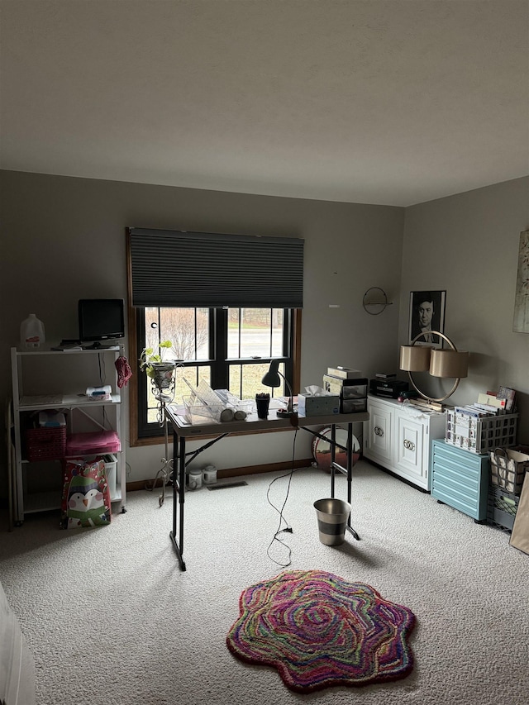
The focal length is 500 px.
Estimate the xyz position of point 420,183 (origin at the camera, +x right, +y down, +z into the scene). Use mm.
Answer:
(1320, -1436, 4203)

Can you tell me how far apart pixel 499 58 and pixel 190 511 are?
3.59m

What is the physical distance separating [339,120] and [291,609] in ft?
8.92

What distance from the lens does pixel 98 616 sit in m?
2.72

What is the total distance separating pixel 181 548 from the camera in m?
3.32

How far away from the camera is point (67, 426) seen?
13.7 ft

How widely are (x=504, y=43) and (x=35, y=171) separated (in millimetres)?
3356

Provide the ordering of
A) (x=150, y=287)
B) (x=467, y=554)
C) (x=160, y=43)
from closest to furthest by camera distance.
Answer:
(x=160, y=43)
(x=467, y=554)
(x=150, y=287)

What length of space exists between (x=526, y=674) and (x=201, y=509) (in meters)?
2.50

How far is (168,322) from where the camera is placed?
4.54 meters

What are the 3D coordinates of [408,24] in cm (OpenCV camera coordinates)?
(51, -117, 177)

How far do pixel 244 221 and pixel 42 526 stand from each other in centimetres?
307

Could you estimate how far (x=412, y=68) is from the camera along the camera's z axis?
82.2 inches

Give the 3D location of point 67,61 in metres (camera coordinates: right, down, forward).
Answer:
(-0.81, -1.20, 2.04)

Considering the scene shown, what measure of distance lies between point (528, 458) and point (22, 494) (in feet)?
12.5

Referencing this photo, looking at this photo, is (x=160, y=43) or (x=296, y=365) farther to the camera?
(x=296, y=365)

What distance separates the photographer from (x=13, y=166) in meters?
3.74

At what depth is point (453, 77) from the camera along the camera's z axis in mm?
2182

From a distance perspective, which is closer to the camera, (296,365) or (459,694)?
(459,694)

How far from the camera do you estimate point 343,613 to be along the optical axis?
2738 mm

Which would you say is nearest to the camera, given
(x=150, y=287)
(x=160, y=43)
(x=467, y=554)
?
(x=160, y=43)

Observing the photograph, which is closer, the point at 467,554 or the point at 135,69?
the point at 135,69

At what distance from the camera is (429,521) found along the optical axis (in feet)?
12.9
